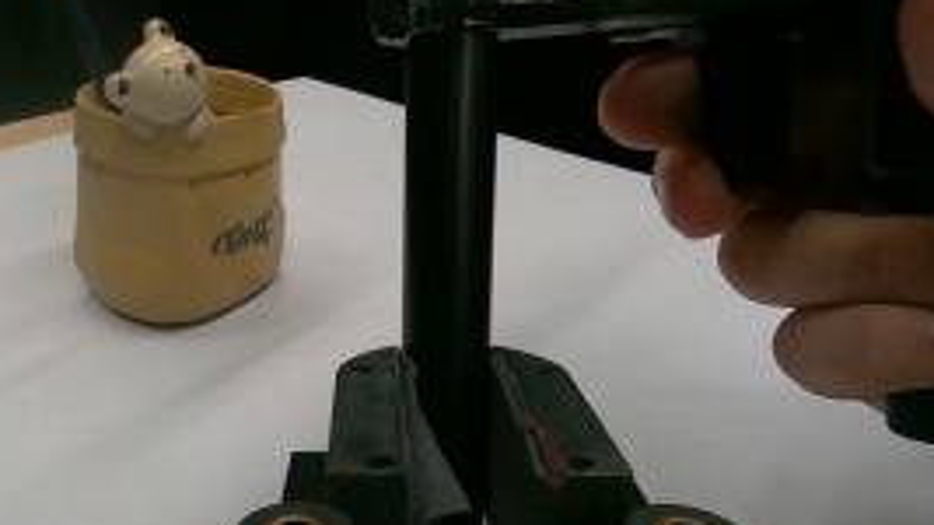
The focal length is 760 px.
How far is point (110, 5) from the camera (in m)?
1.83
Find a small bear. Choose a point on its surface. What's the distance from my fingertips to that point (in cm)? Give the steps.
Where the fingertips would meet: at (436, 429), depth ≈ 11.4 cm
Small bear: at (155, 89), depth ≈ 23.6 cm
Ahead = object depth − fingertip depth = 23.6 − 11.4 = 12.2 cm
Right of the fingertips ≈ -7.7 cm
Down from the fingertips ≈ -9.8 cm
Distance = √(ahead² + right² + down²) = √(12.2² + (-7.7)² + (-9.8)²) = 17.4 cm
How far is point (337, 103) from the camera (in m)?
0.55
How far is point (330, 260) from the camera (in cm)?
35.1
